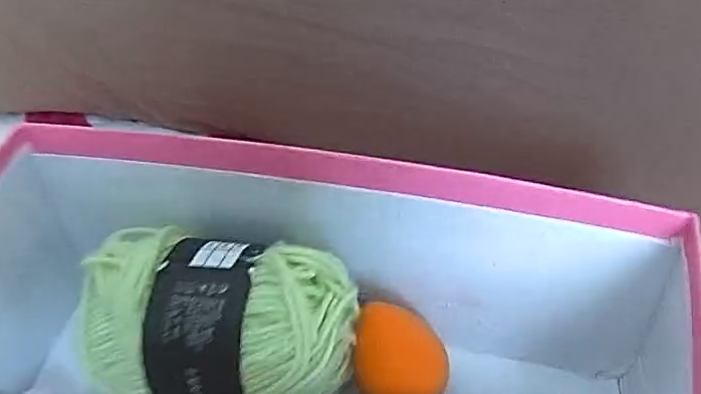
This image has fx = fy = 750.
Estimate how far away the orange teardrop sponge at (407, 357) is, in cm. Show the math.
Real size: about 4.0 cm
Endpoints: (353, 351), (448, 362)
Size in pixels = sqrt((448 - 353)^2 + (362 - 351)^2) = 96 px
Distance from the camera = focal length * real size / size in pixels = 750 * 4.0 / 96 = 31.2 cm
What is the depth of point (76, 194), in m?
0.333
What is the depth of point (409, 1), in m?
0.319
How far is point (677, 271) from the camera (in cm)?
25.0
